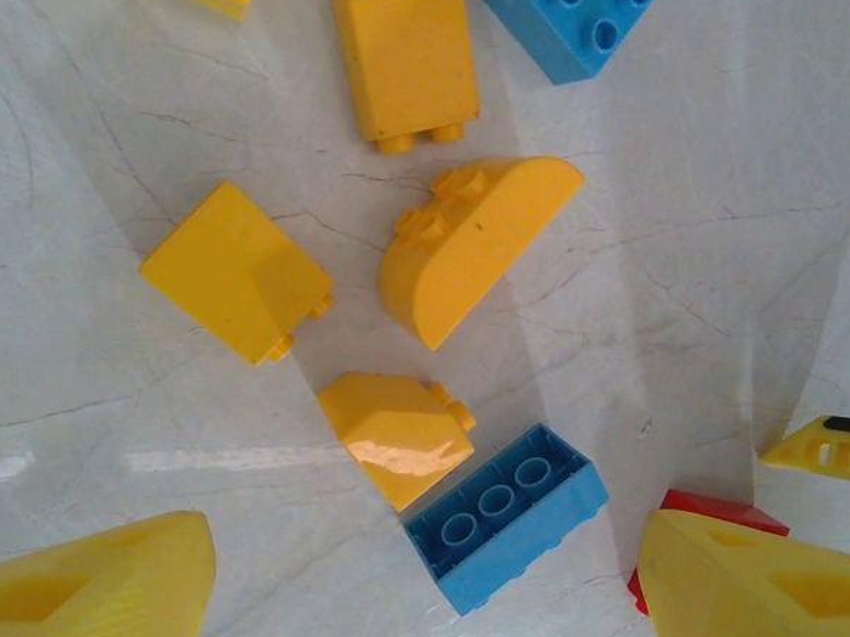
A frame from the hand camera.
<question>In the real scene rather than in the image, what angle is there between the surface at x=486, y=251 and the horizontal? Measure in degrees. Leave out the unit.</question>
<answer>0</answer>
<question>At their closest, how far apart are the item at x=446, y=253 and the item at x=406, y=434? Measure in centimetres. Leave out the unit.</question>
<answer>1.7</answer>
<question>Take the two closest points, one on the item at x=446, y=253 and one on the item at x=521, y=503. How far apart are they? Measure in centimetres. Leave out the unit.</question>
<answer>6.8</answer>
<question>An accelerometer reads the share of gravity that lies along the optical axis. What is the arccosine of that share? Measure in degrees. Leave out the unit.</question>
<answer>26</answer>
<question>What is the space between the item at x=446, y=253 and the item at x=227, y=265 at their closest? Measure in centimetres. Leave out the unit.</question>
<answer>1.6</answer>
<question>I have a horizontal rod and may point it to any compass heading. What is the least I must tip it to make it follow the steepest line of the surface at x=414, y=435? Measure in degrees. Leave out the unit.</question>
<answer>0</answer>
